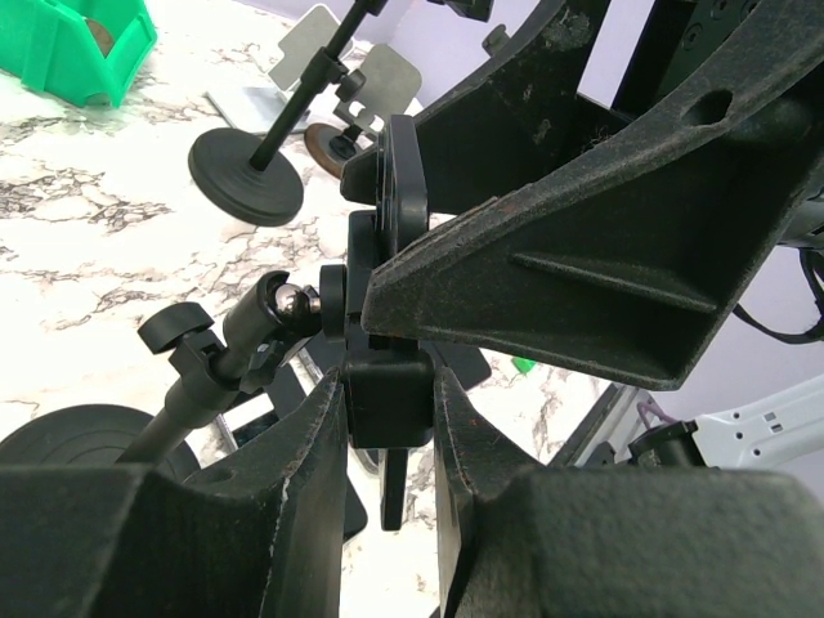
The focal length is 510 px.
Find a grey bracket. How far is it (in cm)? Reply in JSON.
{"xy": [390, 89], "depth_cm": 56.8}
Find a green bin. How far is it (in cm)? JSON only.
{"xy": [49, 48], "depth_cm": 36.2}
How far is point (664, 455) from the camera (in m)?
0.487
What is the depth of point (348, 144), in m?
0.624
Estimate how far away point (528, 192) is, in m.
0.106
